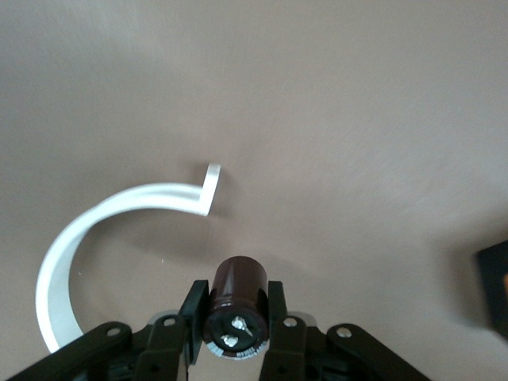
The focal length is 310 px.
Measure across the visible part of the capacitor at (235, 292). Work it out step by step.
True span ≈ 5.2 cm
Edges: (235, 256), (235, 359)
Span in pixels = 359 − 256 = 103 px
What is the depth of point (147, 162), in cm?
19.4
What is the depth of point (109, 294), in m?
0.212
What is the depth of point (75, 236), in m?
0.179
